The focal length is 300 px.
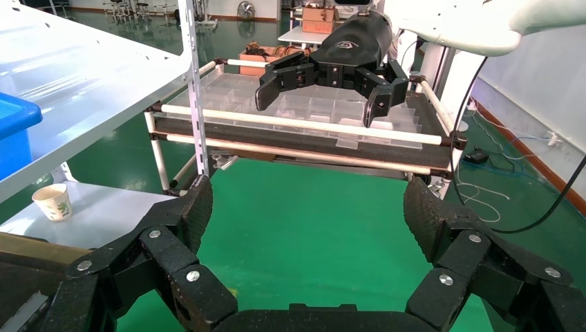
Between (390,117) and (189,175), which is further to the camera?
(189,175)

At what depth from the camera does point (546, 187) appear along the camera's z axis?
2.117m

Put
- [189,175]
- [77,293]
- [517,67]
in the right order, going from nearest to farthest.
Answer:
[77,293], [189,175], [517,67]

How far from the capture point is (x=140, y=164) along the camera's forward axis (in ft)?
6.811

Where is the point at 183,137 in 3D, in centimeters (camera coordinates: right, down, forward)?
(-40.6, -11.7, 110.5)

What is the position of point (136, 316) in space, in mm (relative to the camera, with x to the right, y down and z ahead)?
(-251, 235, 477)

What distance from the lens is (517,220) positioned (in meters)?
1.797

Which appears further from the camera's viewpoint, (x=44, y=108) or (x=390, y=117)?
(x=390, y=117)

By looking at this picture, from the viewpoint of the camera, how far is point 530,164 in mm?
2332

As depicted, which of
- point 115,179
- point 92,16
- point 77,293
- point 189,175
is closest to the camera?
point 77,293

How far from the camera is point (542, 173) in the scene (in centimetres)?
218.3

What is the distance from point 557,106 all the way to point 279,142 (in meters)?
2.262

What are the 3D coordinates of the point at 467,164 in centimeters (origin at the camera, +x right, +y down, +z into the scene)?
(134.9, -4.2, 232.1)

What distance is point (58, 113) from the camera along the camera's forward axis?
446 millimetres

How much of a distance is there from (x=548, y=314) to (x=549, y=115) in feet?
9.288

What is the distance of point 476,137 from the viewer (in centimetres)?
272.1

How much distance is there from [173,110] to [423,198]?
3.631ft

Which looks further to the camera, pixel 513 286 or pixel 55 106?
pixel 55 106

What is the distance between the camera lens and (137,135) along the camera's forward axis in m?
2.424

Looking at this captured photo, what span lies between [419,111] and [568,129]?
5.304ft

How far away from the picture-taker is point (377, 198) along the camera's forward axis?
29.53 inches

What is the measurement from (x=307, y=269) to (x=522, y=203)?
2000 millimetres

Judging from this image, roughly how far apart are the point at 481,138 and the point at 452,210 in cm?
307.3
